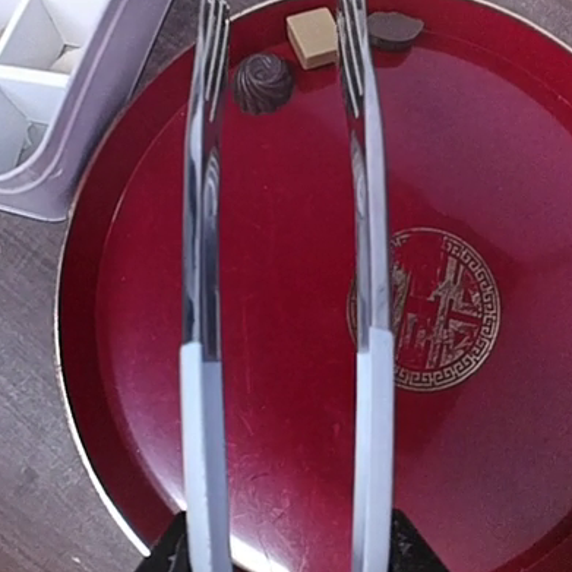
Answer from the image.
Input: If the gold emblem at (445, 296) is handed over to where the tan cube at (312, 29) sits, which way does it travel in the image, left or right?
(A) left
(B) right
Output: A
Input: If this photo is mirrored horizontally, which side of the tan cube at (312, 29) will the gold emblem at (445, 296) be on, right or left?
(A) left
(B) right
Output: A
